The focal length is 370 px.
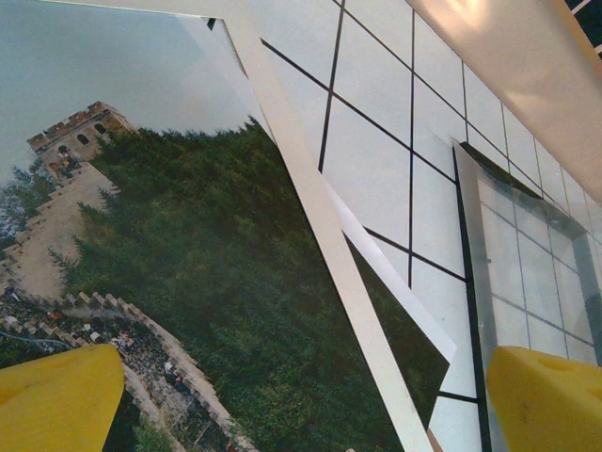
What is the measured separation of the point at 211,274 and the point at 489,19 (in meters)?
0.440

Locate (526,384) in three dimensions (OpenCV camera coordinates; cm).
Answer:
(4.9, 3.4, 8.0)

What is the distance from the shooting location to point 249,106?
0.759ft

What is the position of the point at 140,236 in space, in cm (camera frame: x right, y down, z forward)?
(-7.3, 0.4, 17.0)

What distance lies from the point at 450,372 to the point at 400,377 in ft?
0.211

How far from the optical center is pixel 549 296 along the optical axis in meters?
0.449

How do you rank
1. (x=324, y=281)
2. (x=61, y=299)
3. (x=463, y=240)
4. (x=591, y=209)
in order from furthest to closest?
(x=591, y=209)
(x=463, y=240)
(x=324, y=281)
(x=61, y=299)

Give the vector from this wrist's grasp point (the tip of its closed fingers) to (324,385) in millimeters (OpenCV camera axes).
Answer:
(13, 55, 116)

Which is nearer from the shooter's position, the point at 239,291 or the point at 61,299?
the point at 61,299

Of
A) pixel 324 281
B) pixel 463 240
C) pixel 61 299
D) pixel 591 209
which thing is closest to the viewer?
pixel 61 299

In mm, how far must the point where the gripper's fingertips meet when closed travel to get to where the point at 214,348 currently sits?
96

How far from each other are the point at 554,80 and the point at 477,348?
1.277ft

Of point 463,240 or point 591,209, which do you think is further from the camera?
point 591,209

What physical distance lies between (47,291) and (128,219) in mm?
43

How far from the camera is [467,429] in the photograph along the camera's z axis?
282 mm

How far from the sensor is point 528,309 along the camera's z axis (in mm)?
403

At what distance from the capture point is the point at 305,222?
0.233 meters

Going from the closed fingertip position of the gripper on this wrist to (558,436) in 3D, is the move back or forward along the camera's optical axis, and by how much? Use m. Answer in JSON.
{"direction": "back", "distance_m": 0.023}

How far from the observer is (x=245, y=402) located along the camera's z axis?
179 mm

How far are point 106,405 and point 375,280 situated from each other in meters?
0.199

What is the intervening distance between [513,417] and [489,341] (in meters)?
0.276

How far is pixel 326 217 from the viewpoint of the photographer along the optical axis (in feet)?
0.809

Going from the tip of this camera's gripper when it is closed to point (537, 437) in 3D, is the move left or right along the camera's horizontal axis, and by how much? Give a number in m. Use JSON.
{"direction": "right", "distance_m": 0.048}

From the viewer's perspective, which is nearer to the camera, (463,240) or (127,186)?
(127,186)

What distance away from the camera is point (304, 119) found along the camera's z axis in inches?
10.23

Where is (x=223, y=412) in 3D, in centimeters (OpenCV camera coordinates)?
(-3.5, 8.6, 17.1)

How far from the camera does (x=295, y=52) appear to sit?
0.895 ft
